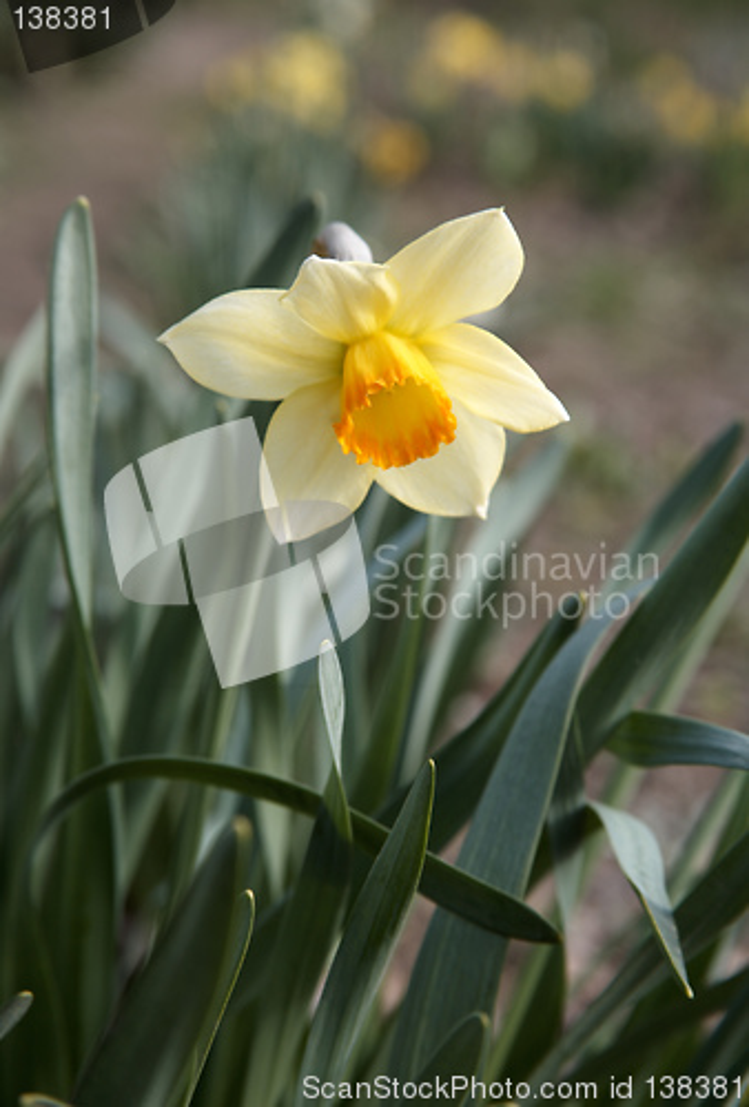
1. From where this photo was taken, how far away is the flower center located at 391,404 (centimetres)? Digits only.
33.6
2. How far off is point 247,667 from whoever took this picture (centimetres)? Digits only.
40.1
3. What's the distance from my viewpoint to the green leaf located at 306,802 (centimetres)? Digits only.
35.4
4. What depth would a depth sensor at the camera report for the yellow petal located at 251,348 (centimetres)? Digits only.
33.1
